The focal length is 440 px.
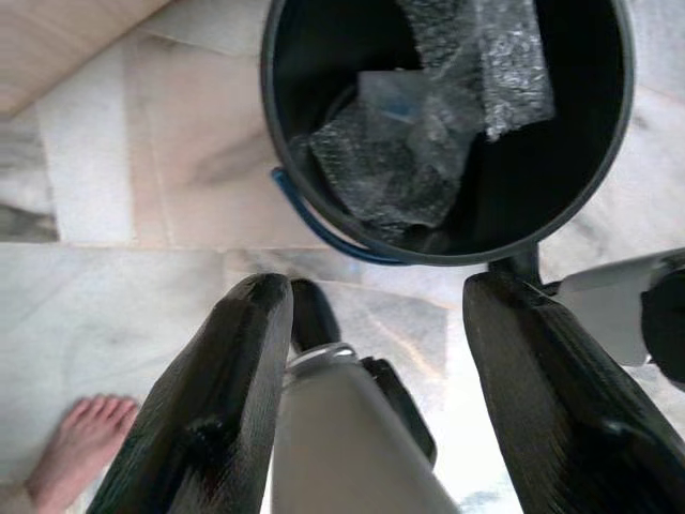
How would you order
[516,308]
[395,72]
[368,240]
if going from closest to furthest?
[516,308], [368,240], [395,72]

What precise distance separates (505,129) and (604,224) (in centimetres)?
34.7

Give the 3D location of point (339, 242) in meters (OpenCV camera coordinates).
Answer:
(-0.006, -0.010, 0.354)

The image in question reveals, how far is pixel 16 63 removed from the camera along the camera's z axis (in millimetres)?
460

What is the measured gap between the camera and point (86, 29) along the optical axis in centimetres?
47.9

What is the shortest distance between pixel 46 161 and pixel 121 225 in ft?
0.435

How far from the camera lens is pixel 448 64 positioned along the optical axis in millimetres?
422

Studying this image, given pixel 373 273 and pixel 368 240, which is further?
pixel 373 273

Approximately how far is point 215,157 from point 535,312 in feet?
1.939

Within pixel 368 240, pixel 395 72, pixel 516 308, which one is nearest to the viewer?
pixel 516 308

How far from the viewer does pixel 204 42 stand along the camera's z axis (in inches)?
23.66

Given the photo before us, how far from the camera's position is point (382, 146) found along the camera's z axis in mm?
561

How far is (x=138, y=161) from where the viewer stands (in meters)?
0.599

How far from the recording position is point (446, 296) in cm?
62.0

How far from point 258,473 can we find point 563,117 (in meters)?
0.437

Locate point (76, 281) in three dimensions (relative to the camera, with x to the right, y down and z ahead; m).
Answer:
(-0.378, 0.036, 0.601)

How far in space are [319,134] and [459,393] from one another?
416 millimetres

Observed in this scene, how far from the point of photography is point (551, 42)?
0.402 m

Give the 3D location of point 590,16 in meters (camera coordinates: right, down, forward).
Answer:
(0.200, -0.197, 0.356)

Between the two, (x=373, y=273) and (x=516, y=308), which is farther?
(x=373, y=273)

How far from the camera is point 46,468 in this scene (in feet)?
1.959

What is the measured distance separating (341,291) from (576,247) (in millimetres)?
352

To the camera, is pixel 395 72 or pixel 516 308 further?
pixel 395 72
